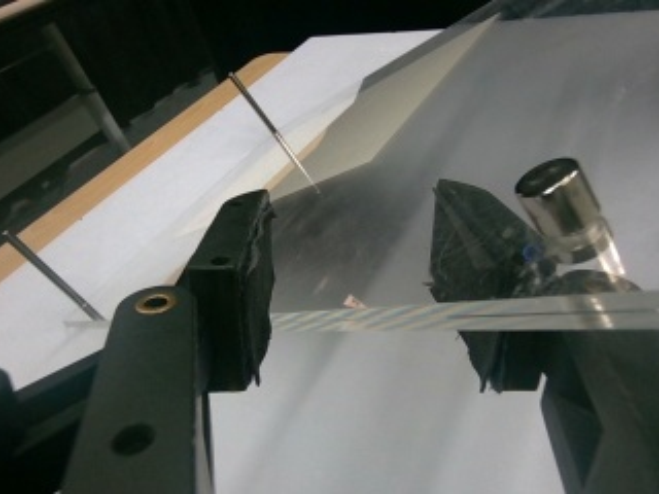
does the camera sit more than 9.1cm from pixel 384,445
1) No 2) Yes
2)
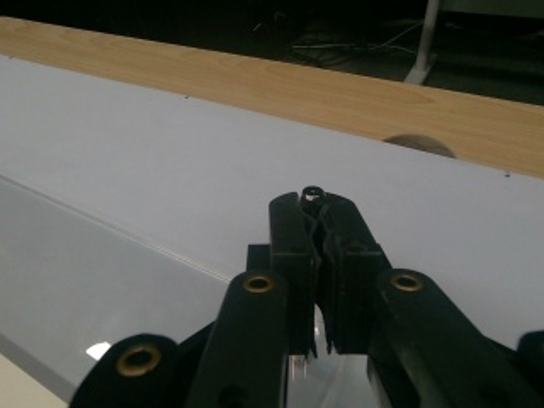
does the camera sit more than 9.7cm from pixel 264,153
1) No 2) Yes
2)
